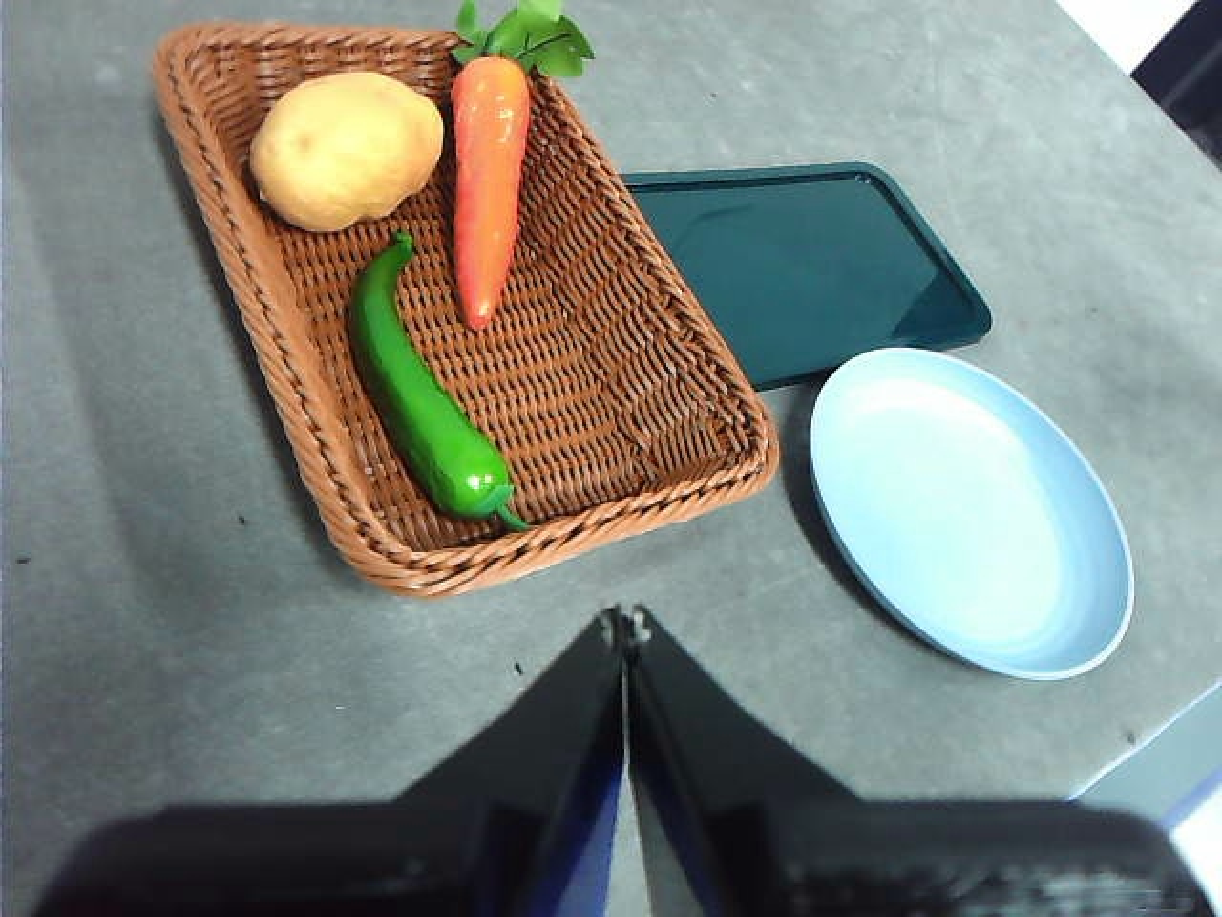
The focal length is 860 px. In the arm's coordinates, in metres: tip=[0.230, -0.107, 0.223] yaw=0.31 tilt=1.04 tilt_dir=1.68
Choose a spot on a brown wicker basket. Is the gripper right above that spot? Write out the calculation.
Brown wicker basket: at (631, 425)
Spot straight below the gripper: (424, 902)
Gap right in the picture ≈ 0.067 m
Gap up in the picture ≈ 0.207 m
Picture right, in the arm's axes = (cos(yaw), sin(yaw)) = (cos(0.31), sin(0.31)) = (0.952, 0.305)
Picture up, in the arm's axes = (-sin(yaw), cos(yaw)) = (-0.305, 0.952)
Move = gap right × picture right + gap up × picture up = 0.067 × (0.952, 0.305) + 0.207 × (-0.305, 0.952) = (0.001, 0.217) m
Target = tip + move = (0.230, -0.107) + (0.001, 0.217) = (0.231, 0.110) m
Length of the move = √(0.001² + 0.217²) = 0.217 m
Lined up (within 0.02 m)? 0.217 ≥ 0.02, so no
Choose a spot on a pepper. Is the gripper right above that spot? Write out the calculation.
Pepper: at (455, 463)
Spot straight below the gripper: (424, 902)
Gap right in the picture ≈ -0.016 m, ignoring height (the point only appears right of the landing spot because of the viewpoint)
Gap up in the picture ≈ 0.147 m
Picture right, in the arm's axes = (cos(yaw), sin(yaw)) = (cos(0.31), sin(0.31)) = (0.952, 0.305)
Picture up, in the arm's axes = (-sin(yaw), cos(yaw)) = (-0.305, 0.952)
Move = gap right × picture right + gap up × picture up = -0.016 × (0.952, 0.305) + 0.147 × (-0.305, 0.952) = (-0.060, 0.135) m
Target = tip + move = (0.230, -0.107) + (-0.060, 0.135) = (0.170, 0.028) m
Length of the move = √((-0.060)² + 0.135²) = 0.148 m
Lined up (within 0.02 m)? 0.148 ≥ 0.02, so no
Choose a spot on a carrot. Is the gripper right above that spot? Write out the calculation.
Carrot: at (541, 39)
Spot straight below the gripper: (424, 902)
Gap right in the picture ≈ -0.007 m, ignoring height (the point only appears right of the landing spot because of the viewpoint)
Gap up in the picture ≈ 0.382 m
Picture right, in the arm's axes = (cos(yaw), sin(yaw)) = (cos(0.31), sin(0.31)) = (0.952, 0.305)
Picture up, in the arm's axes = (-sin(yaw), cos(yaw)) = (-0.305, 0.952)
Move = gap right × picture right + gap up × picture up = -0.007 × (0.952, 0.305) + 0.382 × (-0.305, 0.952) = (-0.123, 0.362) m
Target = tip + move = (0.230, -0.107) + (-0.123, 0.362) = (0.107, 0.255) m
Length of the move = √((-0.123)² + 0.362²) = 0.382 m
Lined up (within 0.02 m)? 0.382 ≥ 0.02, so no
